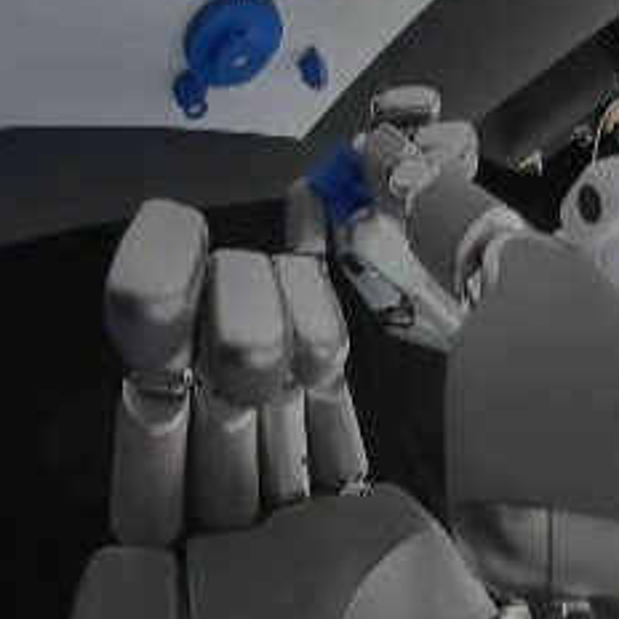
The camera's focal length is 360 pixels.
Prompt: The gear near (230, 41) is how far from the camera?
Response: 17.8 cm

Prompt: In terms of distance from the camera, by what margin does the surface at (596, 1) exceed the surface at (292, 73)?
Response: 5.6 cm

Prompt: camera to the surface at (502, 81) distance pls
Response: 48.9 cm

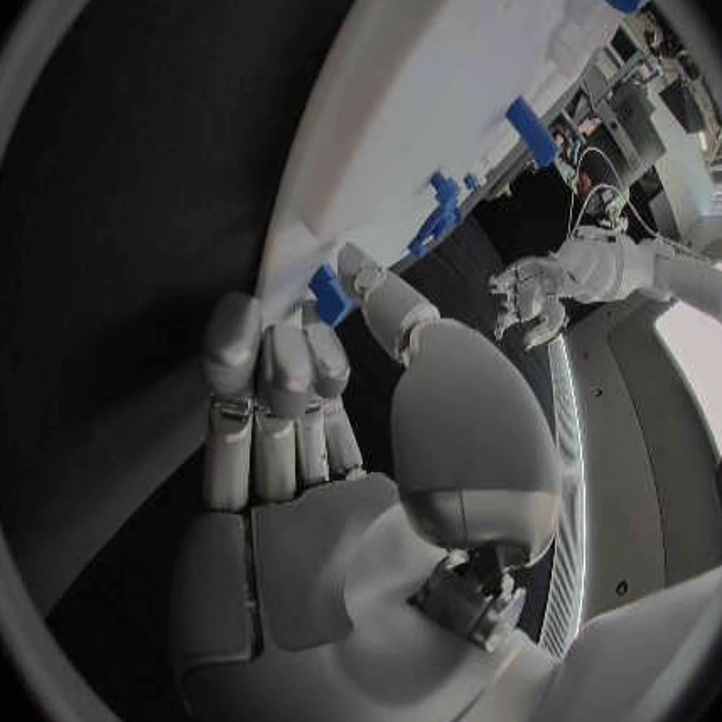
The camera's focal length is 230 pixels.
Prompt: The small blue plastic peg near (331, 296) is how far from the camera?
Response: 11.9 cm

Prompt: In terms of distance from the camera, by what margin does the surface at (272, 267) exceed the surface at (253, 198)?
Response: 2.8 cm

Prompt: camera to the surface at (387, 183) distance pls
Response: 6.9 cm

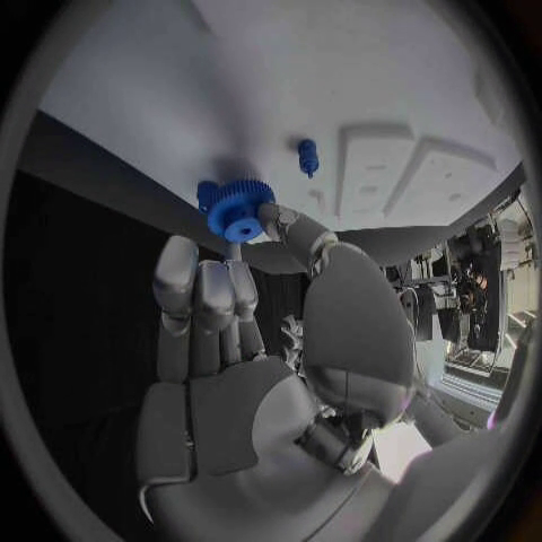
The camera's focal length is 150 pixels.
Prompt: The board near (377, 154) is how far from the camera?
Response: 8.0 cm

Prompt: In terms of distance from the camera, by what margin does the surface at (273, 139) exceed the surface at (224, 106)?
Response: 2.3 cm

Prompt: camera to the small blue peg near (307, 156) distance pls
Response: 8.8 cm

